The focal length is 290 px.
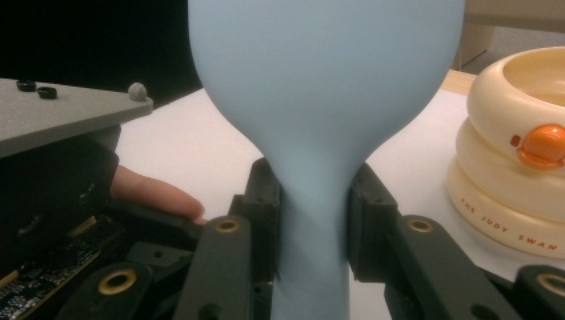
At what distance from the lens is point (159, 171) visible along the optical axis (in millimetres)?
314

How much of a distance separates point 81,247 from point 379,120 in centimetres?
11.2

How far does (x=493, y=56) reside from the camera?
1.806m

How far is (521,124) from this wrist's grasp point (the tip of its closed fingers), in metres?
0.116

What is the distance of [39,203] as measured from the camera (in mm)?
93

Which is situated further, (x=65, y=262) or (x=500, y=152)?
(x=500, y=152)

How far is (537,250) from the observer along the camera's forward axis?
0.171 meters

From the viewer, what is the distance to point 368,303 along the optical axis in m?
0.178

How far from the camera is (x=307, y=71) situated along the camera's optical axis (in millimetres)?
69

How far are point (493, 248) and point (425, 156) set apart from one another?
10.0cm

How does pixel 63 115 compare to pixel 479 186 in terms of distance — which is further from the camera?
pixel 479 186

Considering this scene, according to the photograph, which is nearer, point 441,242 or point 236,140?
point 441,242

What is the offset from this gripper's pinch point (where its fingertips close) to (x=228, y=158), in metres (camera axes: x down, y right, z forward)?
(-0.009, -0.067, 0.201)

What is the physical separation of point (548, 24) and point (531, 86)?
4.972ft

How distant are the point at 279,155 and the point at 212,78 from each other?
27 millimetres

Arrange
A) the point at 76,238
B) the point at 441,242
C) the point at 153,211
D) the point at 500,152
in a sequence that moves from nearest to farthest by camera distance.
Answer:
the point at 441,242 < the point at 76,238 < the point at 153,211 < the point at 500,152

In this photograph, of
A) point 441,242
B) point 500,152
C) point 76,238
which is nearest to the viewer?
point 441,242

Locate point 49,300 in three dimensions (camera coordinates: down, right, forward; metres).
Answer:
(0.044, -0.072, 0.089)

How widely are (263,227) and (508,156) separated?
159 millimetres

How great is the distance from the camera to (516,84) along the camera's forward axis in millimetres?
188

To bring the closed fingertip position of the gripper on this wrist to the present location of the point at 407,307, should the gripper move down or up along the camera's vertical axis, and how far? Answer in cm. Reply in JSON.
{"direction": "down", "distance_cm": 2.6}

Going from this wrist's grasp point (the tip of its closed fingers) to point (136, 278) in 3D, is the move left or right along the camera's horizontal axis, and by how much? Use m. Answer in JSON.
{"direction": "left", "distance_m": 0.037}

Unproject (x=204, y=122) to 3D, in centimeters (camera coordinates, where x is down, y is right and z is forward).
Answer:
(-5.0, -10.2, 38.1)

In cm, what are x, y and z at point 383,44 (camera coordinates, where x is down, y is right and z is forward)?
(-2.6, 2.3, 6.6)

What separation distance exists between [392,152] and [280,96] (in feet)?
0.769

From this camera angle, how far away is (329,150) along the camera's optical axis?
78 millimetres

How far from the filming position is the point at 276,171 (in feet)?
0.273
